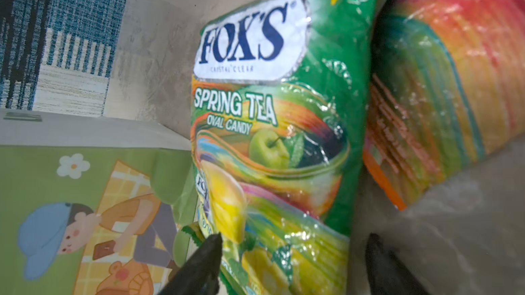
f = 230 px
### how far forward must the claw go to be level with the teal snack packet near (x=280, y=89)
2.1cm

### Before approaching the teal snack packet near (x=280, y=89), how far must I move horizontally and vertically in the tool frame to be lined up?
0.6cm left, 5.8cm up

